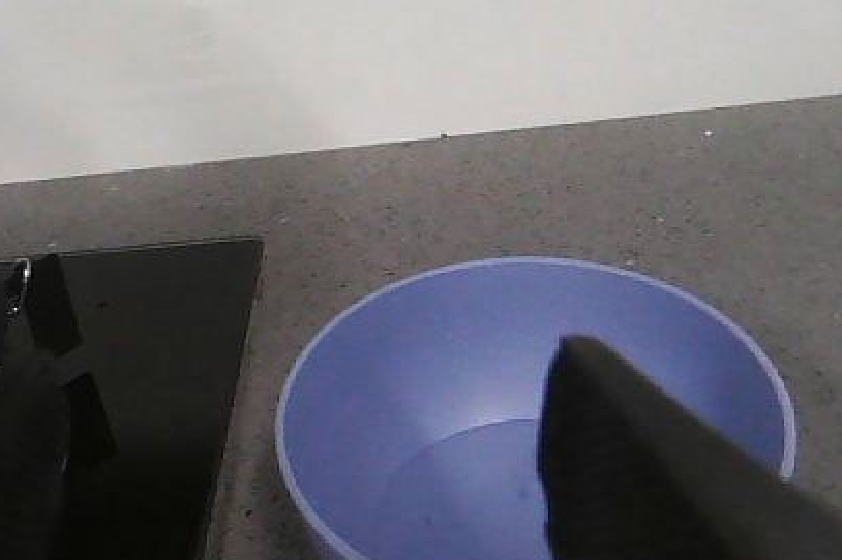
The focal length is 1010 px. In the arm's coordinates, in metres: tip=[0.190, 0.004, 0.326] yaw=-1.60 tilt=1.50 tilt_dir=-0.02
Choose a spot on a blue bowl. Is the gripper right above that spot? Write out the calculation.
Blue bowl: at (410, 408)
Going straight down, the gripper lands: below the picture
Gap right in the picture: about 0.009 m
Gap up in the picture: about 0.205 m
Picture right, in the arm's axes = (cos(yaw), sin(yaw)) = (cos(-1.60), sin(-1.60)) = (-0.029, -1.000)
Picture up, in the arm's axes = (-sin(yaw), cos(yaw)) = (1.000, -0.029)
Move = gap right * picture right + gap up * picture up = 0.009 * (-0.029, -1.000) + 0.205 * (1.000, -0.029) = (0.205, -0.015) m
Target = tip + move = (0.190, 0.004) + (0.205, -0.015) = (0.395, -0.011) m
Distance to move = sqrt(0.205^2 + (-0.015)^2) = 0.206 m
Lined up (within 0.02 m)? 0.206 >= 0.02, so no
